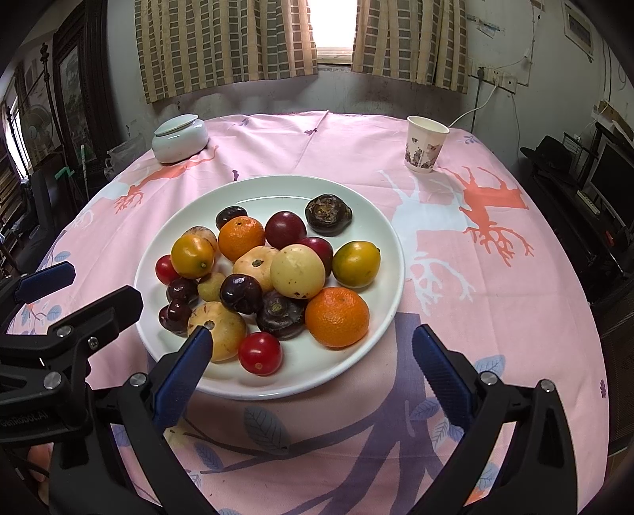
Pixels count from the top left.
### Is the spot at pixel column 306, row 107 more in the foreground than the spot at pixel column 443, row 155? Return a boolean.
false

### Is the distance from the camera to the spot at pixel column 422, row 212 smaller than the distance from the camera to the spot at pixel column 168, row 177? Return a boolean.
true

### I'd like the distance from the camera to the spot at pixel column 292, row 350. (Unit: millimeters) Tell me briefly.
Somewhere near 176mm.

